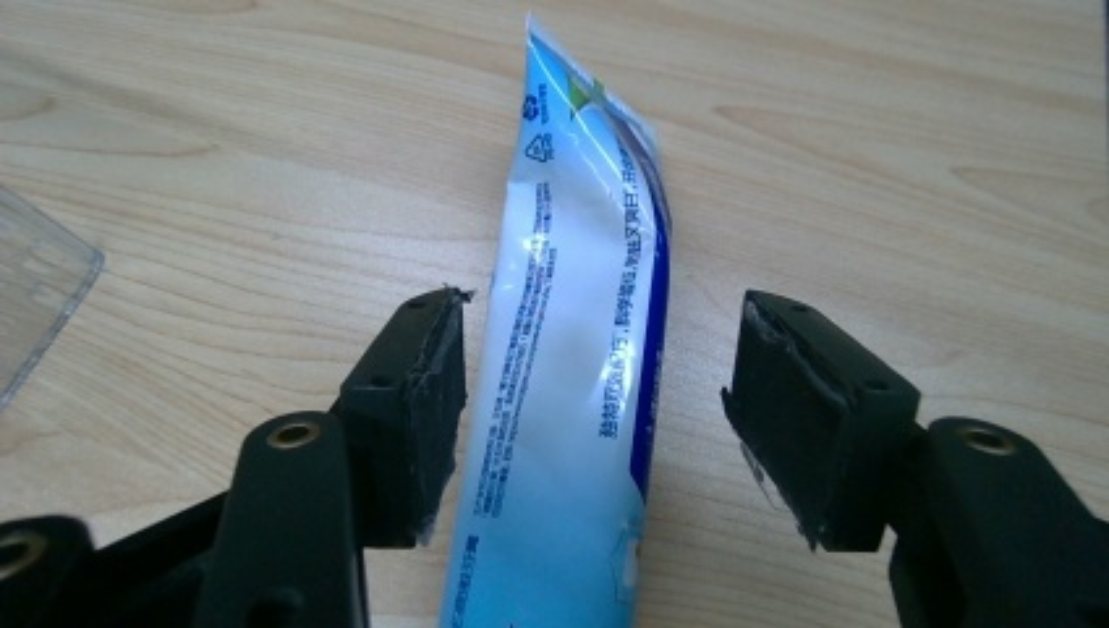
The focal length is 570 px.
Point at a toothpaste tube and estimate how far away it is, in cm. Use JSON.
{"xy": [547, 529], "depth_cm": 11.1}
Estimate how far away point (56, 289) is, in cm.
15.9
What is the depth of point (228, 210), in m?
0.177
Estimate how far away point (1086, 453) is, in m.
0.145
